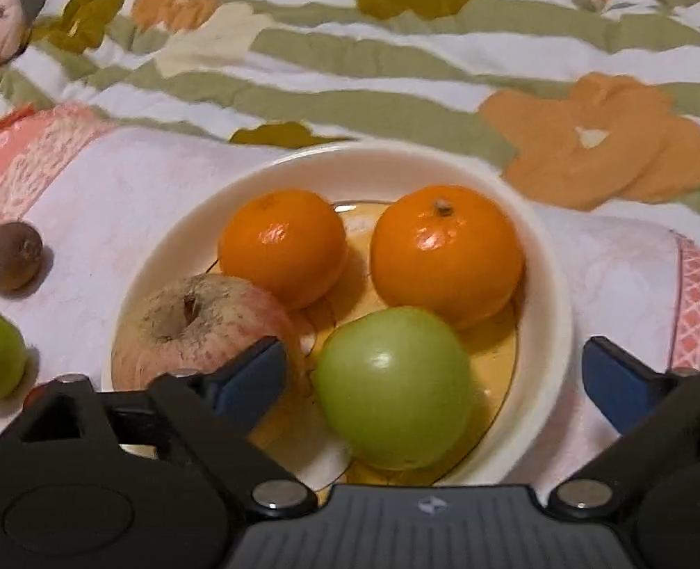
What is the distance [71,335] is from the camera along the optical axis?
0.898 ft

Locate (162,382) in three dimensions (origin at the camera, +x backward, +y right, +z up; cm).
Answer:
(-9.5, -3.7, -2.0)

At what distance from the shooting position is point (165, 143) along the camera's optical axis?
0.380 meters

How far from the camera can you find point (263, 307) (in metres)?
0.177

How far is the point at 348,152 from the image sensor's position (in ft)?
0.863

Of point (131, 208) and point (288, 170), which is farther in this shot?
point (131, 208)

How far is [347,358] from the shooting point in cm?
16.8

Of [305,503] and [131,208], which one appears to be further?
[131,208]

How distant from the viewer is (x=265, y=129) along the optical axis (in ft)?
2.263

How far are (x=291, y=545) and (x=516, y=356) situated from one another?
0.534ft

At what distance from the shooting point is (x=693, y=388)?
3.13 inches

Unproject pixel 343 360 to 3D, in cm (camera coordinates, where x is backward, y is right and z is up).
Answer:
(-16.9, -0.3, -2.5)

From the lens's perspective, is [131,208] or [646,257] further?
[131,208]

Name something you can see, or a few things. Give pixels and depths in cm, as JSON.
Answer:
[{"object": "kiwi", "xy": [14, 254], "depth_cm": 29.1}, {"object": "reddish-yellow apple", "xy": [200, 332], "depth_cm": 16.4}, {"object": "cream bowl", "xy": [552, 272], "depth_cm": 19.0}, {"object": "green apple", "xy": [394, 387], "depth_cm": 15.9}, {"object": "striped flowered quilt", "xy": [422, 57], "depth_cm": 68.0}]

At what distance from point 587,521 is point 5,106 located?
3.929 ft

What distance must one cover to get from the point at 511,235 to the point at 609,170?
1.233 ft

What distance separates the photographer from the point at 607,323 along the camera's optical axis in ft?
0.671

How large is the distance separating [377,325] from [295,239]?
6.1 cm
